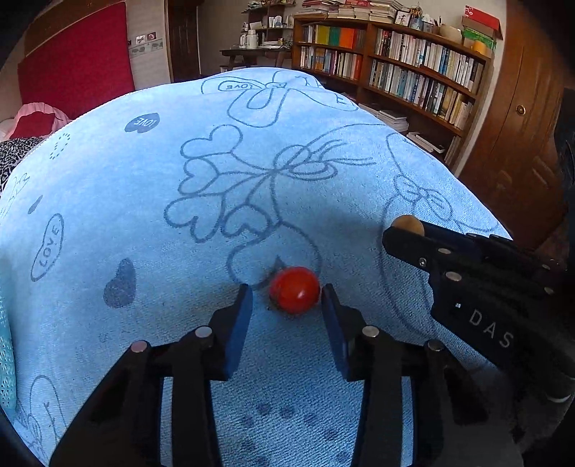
Tell me whether the spot at pixel (279, 419) is closer to the camera than the spot at pixel (150, 188).
1: No
2: Yes
2
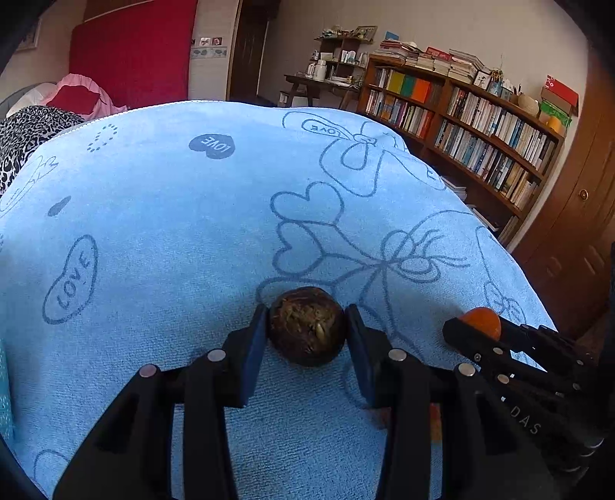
Tell me whether the spot at pixel (440, 87) is closer to the camera than the spot at pixel (206, 60).
1: Yes
2: No
1
